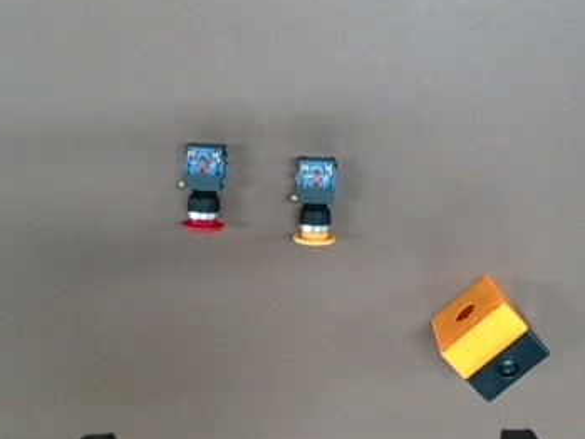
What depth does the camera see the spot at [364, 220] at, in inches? around 23.5 in
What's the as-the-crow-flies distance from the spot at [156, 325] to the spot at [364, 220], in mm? around 227 mm
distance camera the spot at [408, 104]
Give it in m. around 0.567 m
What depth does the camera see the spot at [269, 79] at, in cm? around 57.3 cm
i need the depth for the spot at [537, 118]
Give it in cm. around 55.9 cm
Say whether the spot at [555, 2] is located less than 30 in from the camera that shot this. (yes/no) yes
